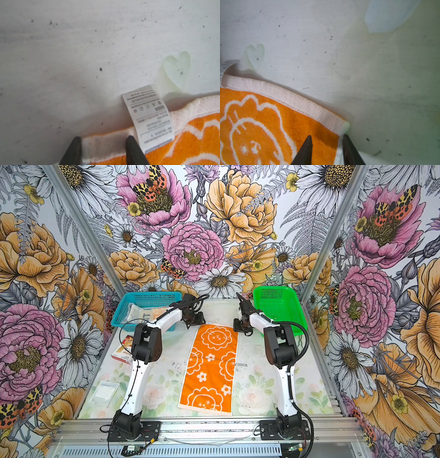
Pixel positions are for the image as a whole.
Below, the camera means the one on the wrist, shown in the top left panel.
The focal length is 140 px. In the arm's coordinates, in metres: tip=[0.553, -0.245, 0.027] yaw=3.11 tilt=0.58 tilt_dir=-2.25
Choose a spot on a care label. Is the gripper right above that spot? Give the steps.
Care label: at (147, 118)
Spot straight below the gripper: (100, 142)
Offset right in the image ≈ 0.034 m
Offset up in the image ≈ 0.014 m
Image right, in the arm's axes = (cos(yaw), sin(yaw)) = (cos(3.11), sin(3.11)) = (-1.000, 0.032)
Image up, in the arm's axes = (-sin(yaw), cos(yaw)) = (-0.032, -1.000)
Move = offset right × image right + offset up × image up = 0.034 × (-1.000, 0.032) + 0.014 × (-0.032, -1.000) = (-0.034, -0.013) m
New position = tip + move = (0.553, -0.245) + (-0.034, -0.013) = (0.519, -0.258) m
Length of the move = √((-0.034)² + (-0.013)²) = 0.036 m
Lined up (within 0.02 m)? 0.036 ≥ 0.02, so no
